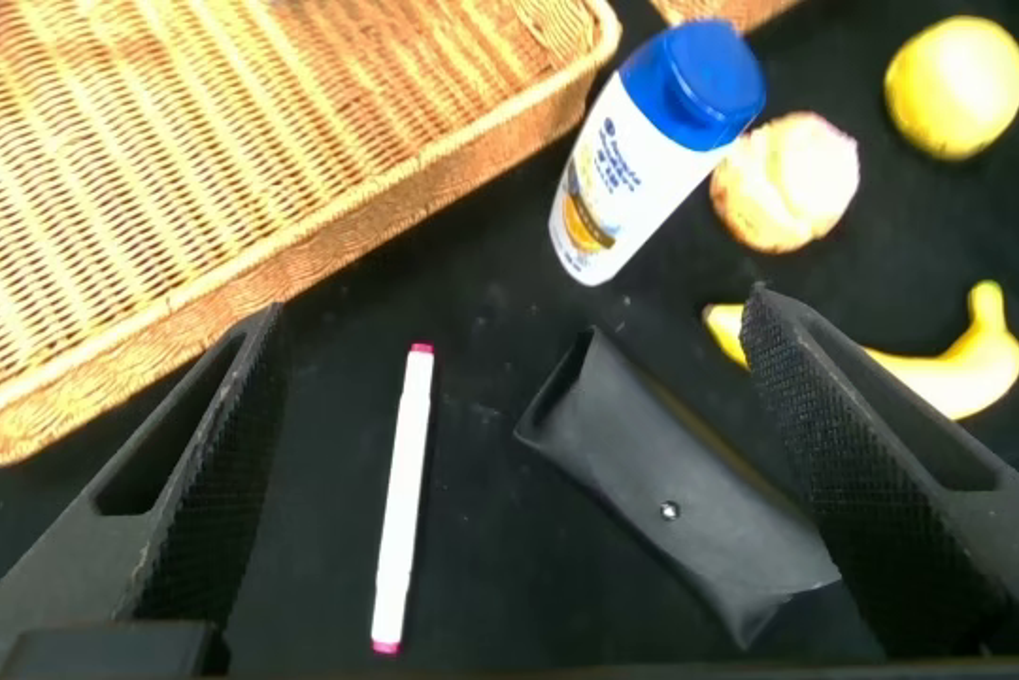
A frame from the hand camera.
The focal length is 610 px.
The bottle at (678, 104) would fall on which page of a book spread, left or right, if the image is printed mirrored?
left

If the aim is to nudge the bottle at (678, 104) so it ends up further from the banana at (963, 378), should the gripper contact the bottle at (678, 104) on its left or right side from the camera's perspective?
right

With fake shallow focus locked on the nearest part of the scene, which of the banana at (963, 378) or the bottle at (678, 104) would look softer?
the banana

Which side of the marker at (393, 577), left or right from the camera's view, is farther from the banana at (963, 378) for a hand to reach in?
left

Treated as a south-up map, would the marker at (393, 577) lie to the north of the banana at (963, 378)?
yes

